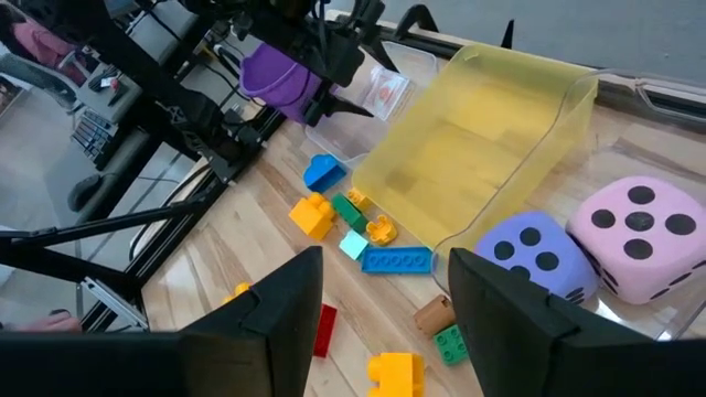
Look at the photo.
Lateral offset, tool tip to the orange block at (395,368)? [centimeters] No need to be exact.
From here, 3 cm right.

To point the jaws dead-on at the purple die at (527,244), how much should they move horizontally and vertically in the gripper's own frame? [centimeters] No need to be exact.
Go 14 cm right and 9 cm down.

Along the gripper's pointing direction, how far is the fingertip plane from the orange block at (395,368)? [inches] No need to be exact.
Something like 8 in.

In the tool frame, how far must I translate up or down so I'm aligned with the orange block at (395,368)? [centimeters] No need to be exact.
Go 24 cm down.

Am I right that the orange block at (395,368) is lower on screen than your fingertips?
Yes.

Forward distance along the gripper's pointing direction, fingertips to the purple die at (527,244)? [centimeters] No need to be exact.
Still 19 cm.

